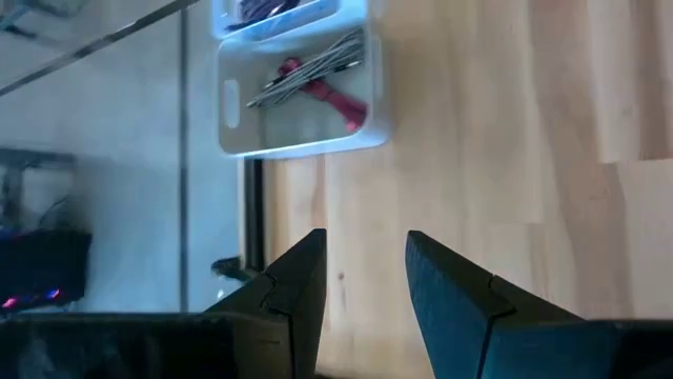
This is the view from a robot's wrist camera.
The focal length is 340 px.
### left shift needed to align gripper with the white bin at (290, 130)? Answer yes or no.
Yes.

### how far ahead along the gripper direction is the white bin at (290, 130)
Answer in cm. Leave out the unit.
33.8

